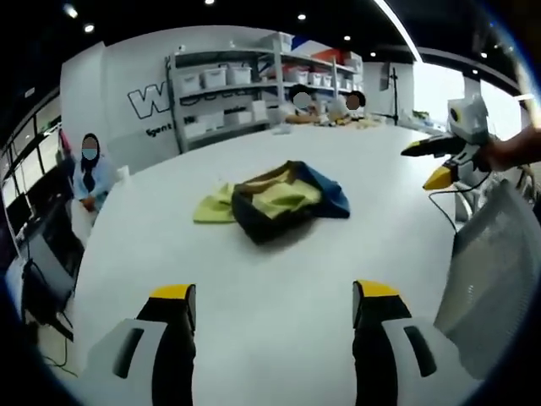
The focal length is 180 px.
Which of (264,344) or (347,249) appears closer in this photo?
(264,344)

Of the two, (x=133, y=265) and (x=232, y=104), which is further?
(x=232, y=104)

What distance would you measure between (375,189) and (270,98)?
3.088 meters

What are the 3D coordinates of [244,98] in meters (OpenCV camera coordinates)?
(-0.490, -1.757, 2.647)

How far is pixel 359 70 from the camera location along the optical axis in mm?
3493

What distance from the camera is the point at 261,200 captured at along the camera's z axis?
1.006ft

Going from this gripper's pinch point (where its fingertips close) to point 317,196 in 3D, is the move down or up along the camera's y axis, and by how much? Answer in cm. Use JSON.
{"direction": "up", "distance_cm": 6.1}

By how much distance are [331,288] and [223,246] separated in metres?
0.181

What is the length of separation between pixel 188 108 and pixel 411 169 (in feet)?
8.884

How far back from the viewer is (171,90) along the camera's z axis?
1.825 m

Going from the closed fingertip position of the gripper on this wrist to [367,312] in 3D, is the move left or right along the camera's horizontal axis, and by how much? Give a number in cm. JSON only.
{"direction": "right", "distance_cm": 4.8}

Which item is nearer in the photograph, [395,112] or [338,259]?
[338,259]

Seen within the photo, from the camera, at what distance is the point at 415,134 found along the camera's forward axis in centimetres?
112.7

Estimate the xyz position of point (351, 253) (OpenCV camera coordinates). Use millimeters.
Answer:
(116, 76, 244)

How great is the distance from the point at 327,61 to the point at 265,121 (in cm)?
295.7

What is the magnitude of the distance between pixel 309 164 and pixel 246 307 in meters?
0.473

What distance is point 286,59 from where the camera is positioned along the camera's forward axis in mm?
2370

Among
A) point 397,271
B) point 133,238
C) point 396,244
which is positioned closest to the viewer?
point 397,271

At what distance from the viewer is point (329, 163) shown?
0.557m

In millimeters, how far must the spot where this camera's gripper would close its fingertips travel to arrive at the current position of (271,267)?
123

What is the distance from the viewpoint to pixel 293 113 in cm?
165.3

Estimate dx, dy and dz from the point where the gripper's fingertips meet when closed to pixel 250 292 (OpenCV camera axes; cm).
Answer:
(-2.7, 6.4, 8.4)

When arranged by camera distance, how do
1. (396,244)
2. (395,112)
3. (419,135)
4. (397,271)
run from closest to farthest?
(397,271) → (396,244) → (419,135) → (395,112)

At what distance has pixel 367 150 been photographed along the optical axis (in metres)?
0.674

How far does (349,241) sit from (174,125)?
2.675m

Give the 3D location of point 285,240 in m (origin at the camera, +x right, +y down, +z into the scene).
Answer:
(0.019, 0.061, 0.285)

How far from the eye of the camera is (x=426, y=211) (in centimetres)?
29.2
